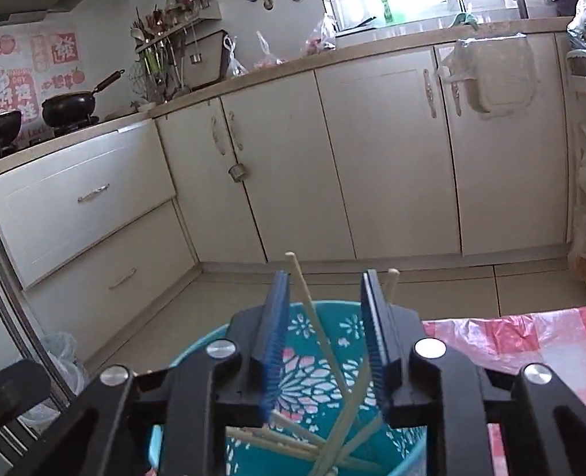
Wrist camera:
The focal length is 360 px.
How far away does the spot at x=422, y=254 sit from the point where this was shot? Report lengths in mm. about 1140 mm
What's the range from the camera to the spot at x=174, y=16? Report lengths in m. about 1.514 m
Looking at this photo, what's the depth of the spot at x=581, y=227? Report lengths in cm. about 72.4 cm
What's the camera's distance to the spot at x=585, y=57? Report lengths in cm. about 51.5 cm
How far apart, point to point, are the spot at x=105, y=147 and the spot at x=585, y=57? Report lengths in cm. about 146.0 cm
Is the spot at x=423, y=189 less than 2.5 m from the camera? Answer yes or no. yes
